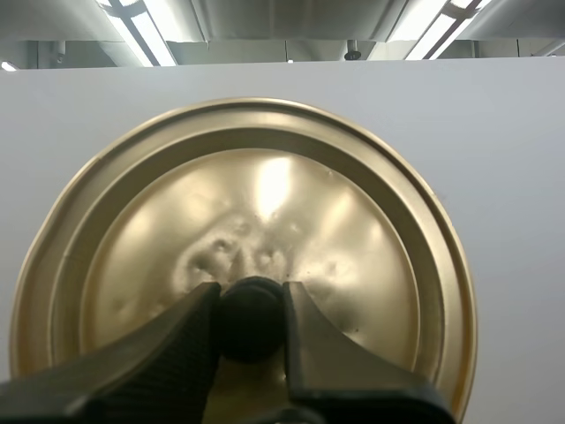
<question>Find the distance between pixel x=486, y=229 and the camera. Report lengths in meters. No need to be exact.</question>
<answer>Around 0.42m.</answer>
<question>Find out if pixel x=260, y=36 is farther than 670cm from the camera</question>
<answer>No.</answer>
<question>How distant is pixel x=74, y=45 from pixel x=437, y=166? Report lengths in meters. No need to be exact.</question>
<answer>Around 3.47m.</answer>
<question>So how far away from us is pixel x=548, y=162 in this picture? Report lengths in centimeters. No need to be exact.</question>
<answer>Around 43cm.</answer>
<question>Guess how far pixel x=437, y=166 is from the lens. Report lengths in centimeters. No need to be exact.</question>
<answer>Around 43cm.</answer>
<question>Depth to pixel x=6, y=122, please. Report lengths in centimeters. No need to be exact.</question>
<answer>Around 41cm.</answer>
